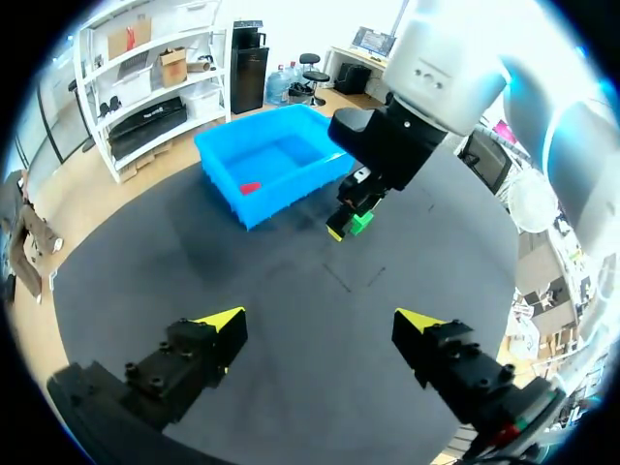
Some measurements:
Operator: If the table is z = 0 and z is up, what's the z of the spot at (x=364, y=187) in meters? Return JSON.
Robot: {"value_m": 0.113}
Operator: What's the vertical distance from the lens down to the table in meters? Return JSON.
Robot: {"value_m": 0.245}
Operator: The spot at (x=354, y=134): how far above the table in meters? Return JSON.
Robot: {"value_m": 0.151}
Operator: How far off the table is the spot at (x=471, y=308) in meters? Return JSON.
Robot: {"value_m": 0.000}
